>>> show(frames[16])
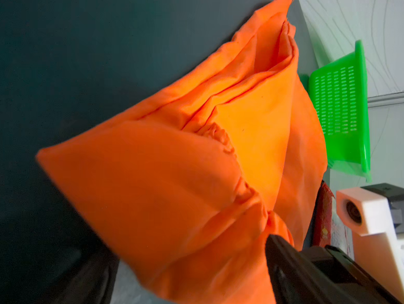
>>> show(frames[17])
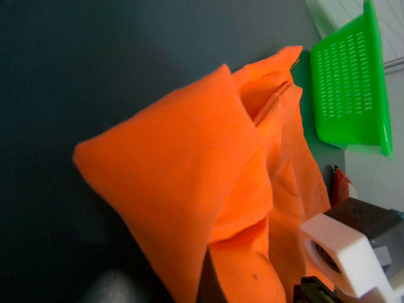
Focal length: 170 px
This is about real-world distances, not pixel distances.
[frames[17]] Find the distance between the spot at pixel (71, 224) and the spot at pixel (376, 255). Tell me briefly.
18.3 cm or so.

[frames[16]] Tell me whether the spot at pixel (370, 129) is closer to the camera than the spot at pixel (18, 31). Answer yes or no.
No

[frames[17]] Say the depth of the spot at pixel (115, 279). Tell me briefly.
About 8.8 cm from the camera.

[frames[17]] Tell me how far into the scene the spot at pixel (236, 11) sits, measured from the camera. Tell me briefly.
About 18.2 cm.

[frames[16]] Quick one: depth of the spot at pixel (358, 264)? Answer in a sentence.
The depth is 16.8 cm.

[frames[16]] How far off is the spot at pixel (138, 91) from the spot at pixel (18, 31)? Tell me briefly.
Around 5.3 cm, point to point.

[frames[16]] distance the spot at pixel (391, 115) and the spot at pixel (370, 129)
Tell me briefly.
Around 6.6 cm, point to point.

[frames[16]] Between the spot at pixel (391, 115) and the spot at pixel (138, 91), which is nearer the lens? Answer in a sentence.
The nearer one is the spot at pixel (138, 91).

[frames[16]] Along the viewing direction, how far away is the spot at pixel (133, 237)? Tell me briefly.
Roughly 7.8 cm from the viewpoint.

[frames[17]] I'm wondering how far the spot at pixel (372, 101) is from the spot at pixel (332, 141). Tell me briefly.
Best guess: 8.1 cm.

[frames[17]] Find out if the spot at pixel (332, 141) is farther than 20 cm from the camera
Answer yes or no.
Yes

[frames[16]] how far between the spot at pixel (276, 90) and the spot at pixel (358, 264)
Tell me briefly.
approx 17.0 cm

